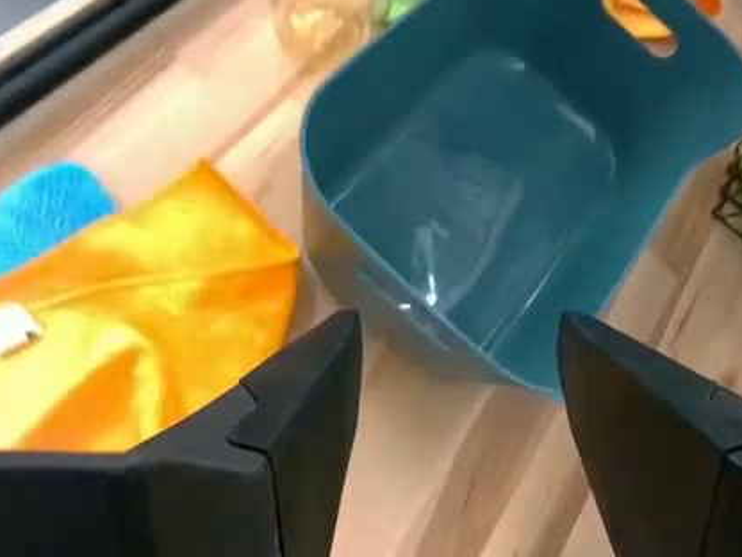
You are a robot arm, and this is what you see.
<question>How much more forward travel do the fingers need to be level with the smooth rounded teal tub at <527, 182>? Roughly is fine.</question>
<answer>32cm ahead.</answer>
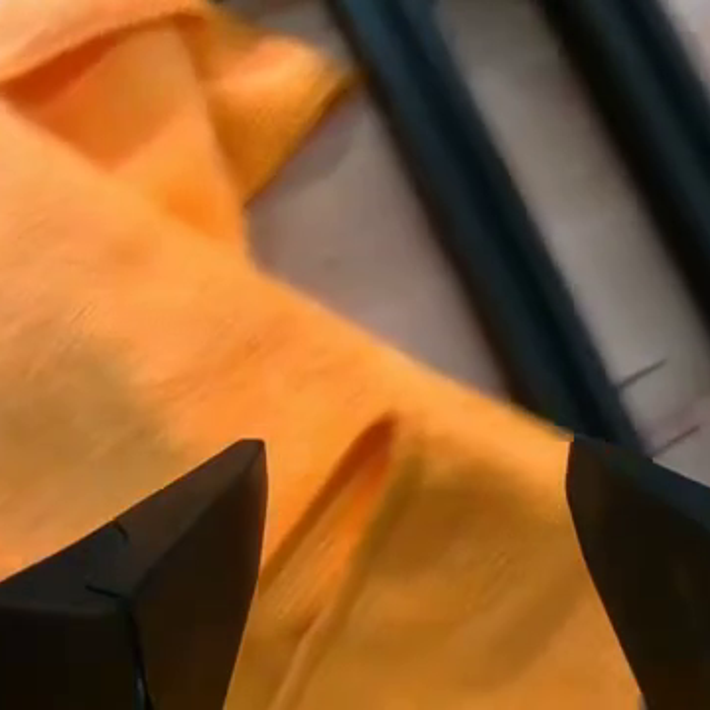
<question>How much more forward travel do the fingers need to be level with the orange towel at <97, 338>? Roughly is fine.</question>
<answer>3cm ahead.</answer>
